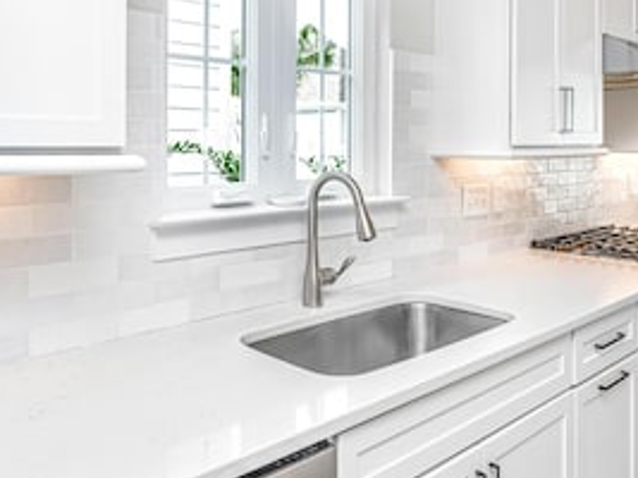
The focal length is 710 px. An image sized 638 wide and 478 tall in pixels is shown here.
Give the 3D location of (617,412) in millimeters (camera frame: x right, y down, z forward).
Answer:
(881, 499, 2214)

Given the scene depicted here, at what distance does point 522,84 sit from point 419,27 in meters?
0.40

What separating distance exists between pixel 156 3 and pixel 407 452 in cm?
116

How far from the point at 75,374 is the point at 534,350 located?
1079 millimetres

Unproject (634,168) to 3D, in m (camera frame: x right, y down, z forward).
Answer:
(1.75, -0.41, 3.97)

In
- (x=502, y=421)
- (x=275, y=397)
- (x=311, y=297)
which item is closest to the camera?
(x=275, y=397)

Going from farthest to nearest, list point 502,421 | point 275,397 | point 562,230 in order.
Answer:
1. point 562,230
2. point 502,421
3. point 275,397

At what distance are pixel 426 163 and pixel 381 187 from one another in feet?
0.77

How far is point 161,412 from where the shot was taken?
4.19 ft

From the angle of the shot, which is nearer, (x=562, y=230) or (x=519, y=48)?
(x=519, y=48)

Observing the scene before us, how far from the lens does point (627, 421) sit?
7.46 ft

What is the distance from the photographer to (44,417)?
1245mm

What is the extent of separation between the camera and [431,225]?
99.5 inches

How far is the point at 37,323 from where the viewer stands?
154cm

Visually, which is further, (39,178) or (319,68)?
(319,68)

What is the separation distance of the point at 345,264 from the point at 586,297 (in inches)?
29.2

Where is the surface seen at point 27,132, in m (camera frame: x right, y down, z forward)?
(-0.48, -0.18, 1.14)

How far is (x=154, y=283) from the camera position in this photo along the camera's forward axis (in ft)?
5.74

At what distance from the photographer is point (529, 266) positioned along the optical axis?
2661 millimetres

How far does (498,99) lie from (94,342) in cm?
150

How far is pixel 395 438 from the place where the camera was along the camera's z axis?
4.64 ft

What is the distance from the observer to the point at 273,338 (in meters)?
1.84

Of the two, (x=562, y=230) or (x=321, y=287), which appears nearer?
(x=321, y=287)
